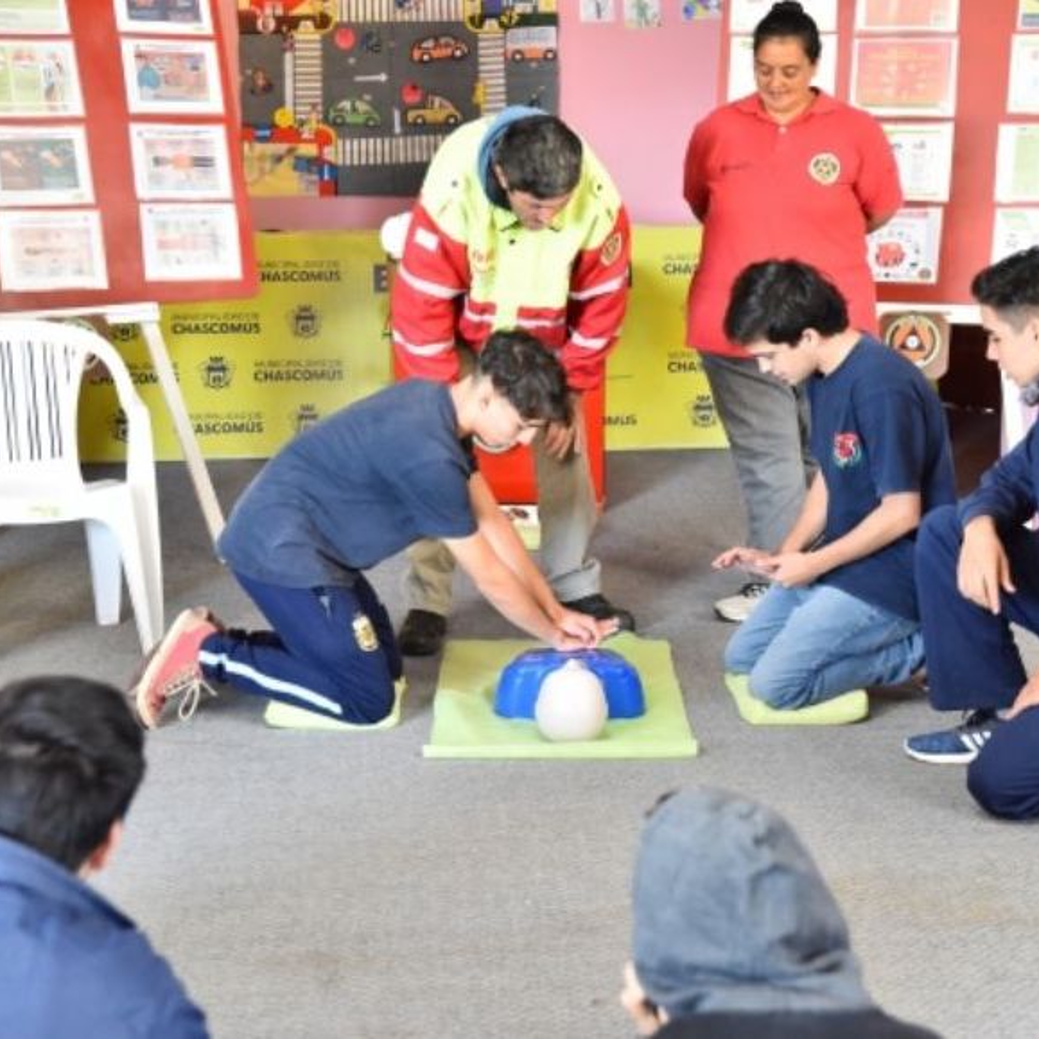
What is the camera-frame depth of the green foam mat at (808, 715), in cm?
342.2
